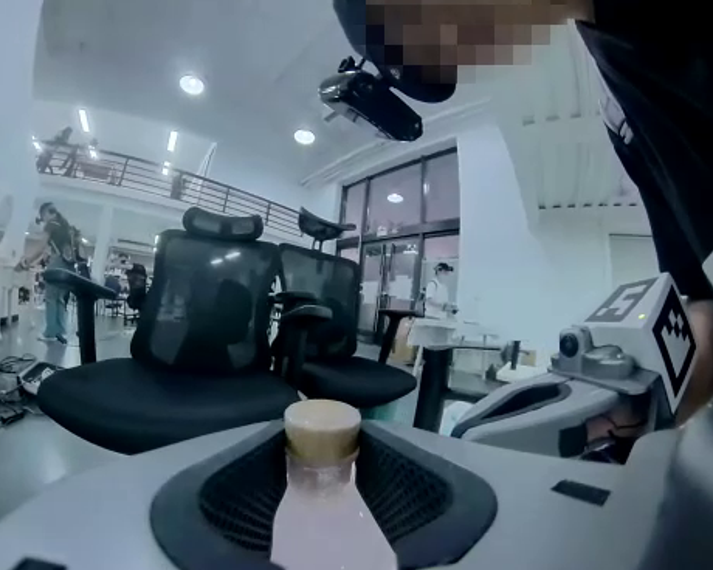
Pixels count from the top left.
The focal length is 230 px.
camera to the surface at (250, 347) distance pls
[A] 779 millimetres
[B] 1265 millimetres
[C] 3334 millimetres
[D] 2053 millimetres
[A] 779 millimetres
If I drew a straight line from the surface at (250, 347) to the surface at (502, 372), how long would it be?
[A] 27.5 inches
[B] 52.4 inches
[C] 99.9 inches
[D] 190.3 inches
[B] 52.4 inches
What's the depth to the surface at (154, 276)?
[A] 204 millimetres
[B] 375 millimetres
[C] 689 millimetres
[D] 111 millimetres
[C] 689 millimetres
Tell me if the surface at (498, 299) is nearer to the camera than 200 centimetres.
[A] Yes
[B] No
[B] No
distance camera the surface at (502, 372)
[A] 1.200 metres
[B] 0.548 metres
[A] 1.200 metres
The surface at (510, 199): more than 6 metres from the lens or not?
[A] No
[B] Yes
[A] No
